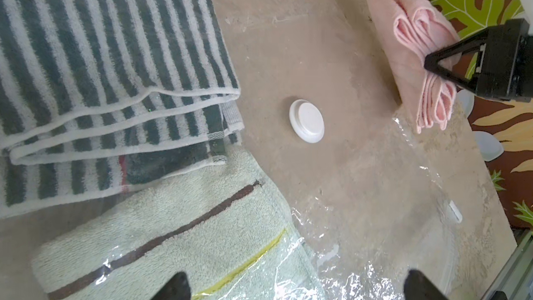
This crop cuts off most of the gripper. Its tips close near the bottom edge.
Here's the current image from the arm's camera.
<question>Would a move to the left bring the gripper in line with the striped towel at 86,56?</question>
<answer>yes</answer>
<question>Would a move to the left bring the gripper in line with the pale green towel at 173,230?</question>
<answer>yes</answer>
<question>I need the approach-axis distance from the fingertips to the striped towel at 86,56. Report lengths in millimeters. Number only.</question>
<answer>156</answer>
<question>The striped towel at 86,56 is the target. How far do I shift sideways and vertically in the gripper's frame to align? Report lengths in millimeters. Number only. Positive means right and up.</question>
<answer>(-167, 36)</answer>
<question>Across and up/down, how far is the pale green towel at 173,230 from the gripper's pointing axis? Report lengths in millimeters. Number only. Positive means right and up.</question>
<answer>(-100, -76)</answer>
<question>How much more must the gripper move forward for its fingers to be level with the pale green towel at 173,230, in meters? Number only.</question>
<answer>0.099</answer>
